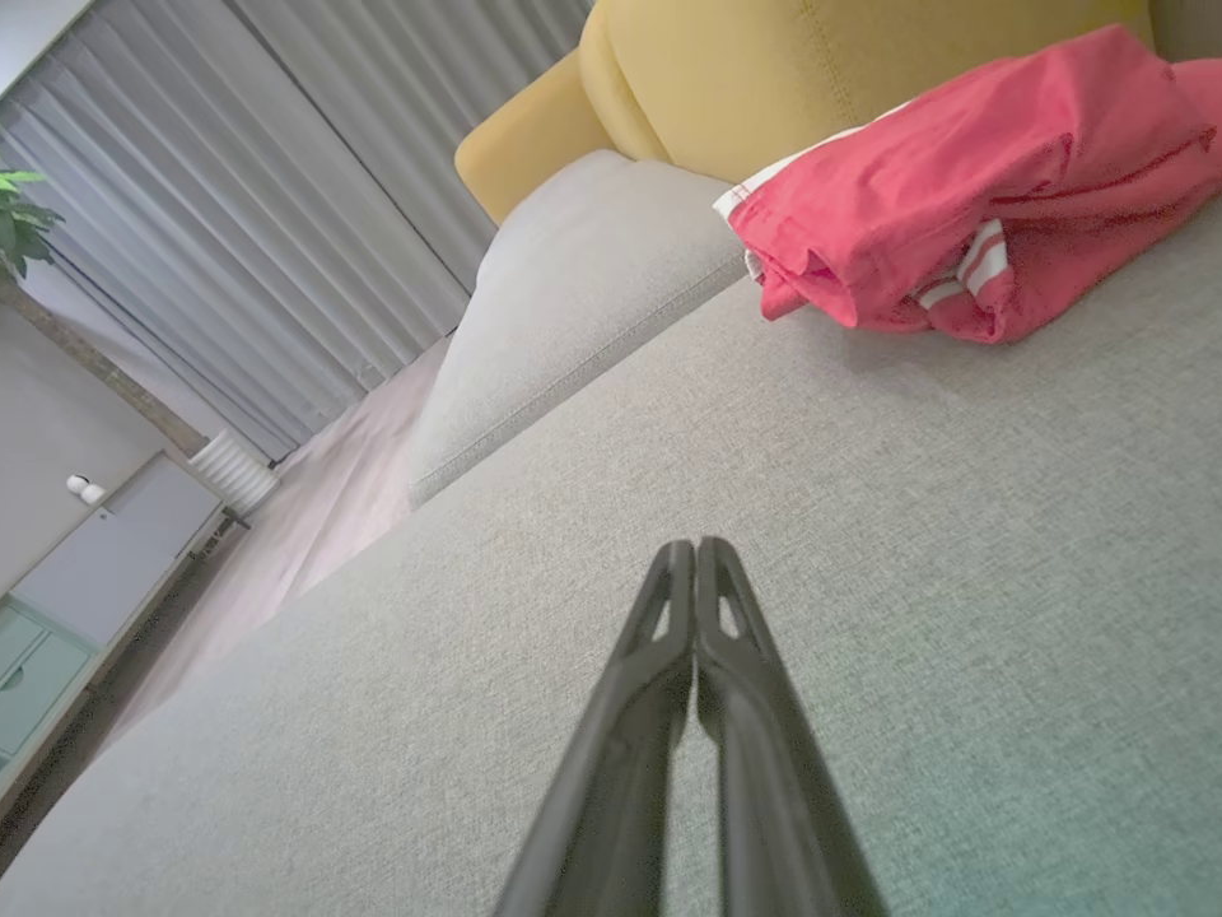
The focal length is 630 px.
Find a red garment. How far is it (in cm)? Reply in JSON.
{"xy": [973, 205], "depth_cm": 19.9}
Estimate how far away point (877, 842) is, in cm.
14.7
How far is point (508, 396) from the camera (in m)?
0.684
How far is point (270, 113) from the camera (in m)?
3.061
